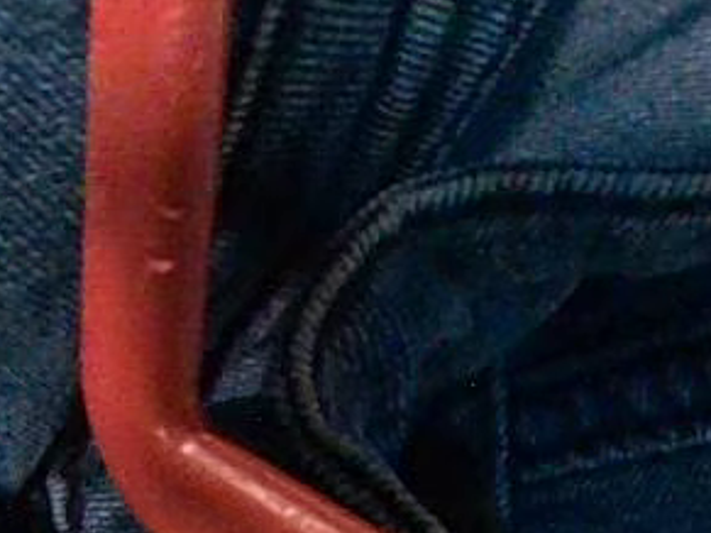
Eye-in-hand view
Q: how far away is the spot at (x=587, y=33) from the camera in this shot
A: 0.083 metres
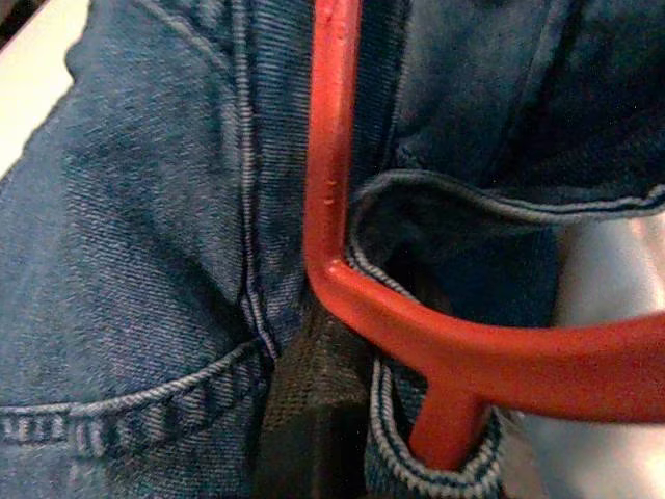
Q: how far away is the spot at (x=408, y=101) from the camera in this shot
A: 0.079 metres
